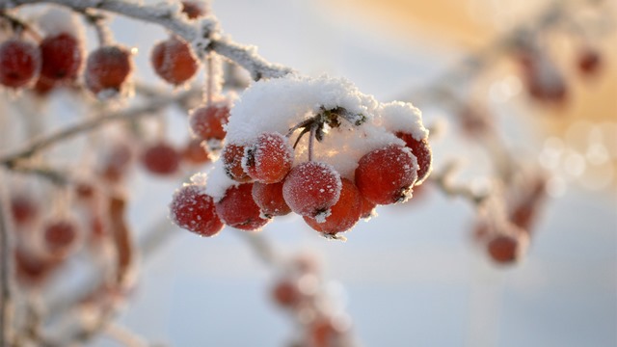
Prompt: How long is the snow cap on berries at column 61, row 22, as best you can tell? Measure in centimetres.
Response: 1.0 cm or so.

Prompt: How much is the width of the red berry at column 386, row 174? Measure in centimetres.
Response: Close to 1.1 cm.

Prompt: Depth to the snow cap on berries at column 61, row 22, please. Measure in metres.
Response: 0.219 m, roughly.

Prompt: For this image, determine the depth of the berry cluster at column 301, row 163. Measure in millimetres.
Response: 169 mm from the camera.

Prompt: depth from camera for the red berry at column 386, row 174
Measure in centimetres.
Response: It's about 16.6 cm away.

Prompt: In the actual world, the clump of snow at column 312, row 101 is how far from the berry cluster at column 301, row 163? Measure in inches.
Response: Looks like 0.4 in.

